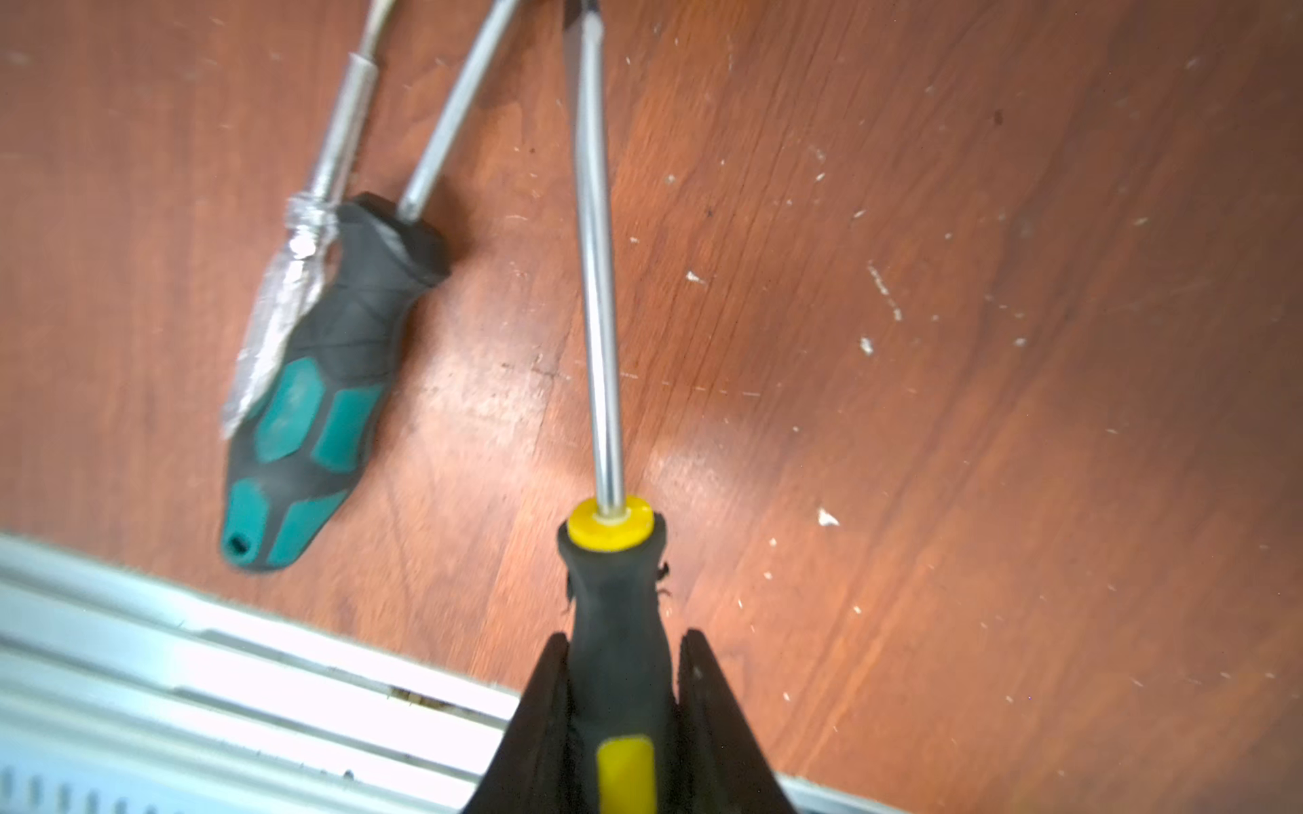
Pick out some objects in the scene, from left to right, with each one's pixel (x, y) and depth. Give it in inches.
clear handle screwdriver: [293, 280], 5.4 in
green and black screwdriver: [299, 447], 4.7 in

